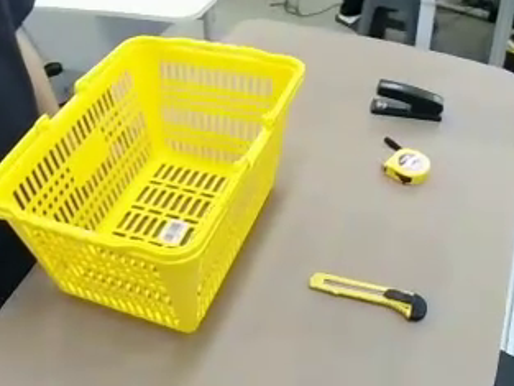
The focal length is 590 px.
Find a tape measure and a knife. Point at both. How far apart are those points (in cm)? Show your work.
Tape measure: pixel (404, 165), depth ≈ 83.3 cm
Knife: pixel (368, 298), depth ≈ 70.0 cm
Gap in the image plane ≈ 20.3 cm
Depth gap = 83.3 - 70.0 = 13.3 cm
Straight-line distance = √(gap in the image plane² + depth gap²) = √(20.3² + 13.3²) = 24.3 cm
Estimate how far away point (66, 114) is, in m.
0.671
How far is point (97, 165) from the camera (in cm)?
75.1
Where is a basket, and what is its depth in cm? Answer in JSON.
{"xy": [150, 178], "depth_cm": 85.1}
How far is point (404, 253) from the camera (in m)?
0.752
